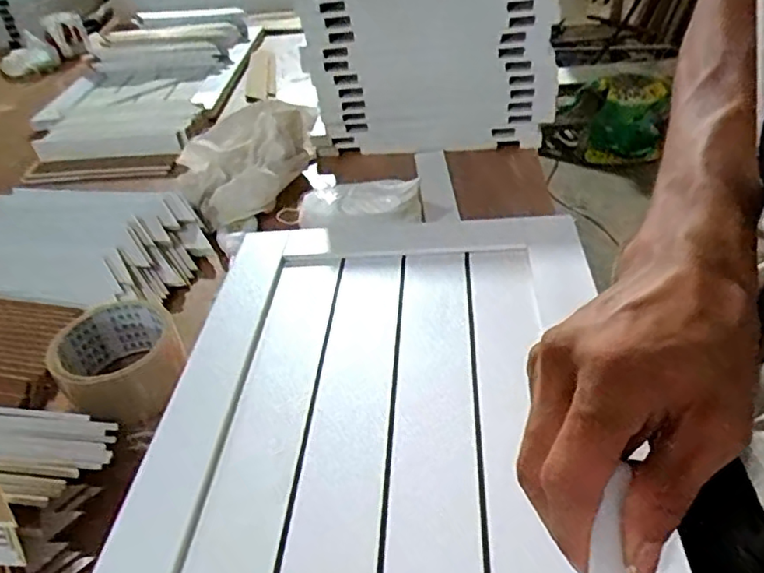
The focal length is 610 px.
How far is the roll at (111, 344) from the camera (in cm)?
45.9
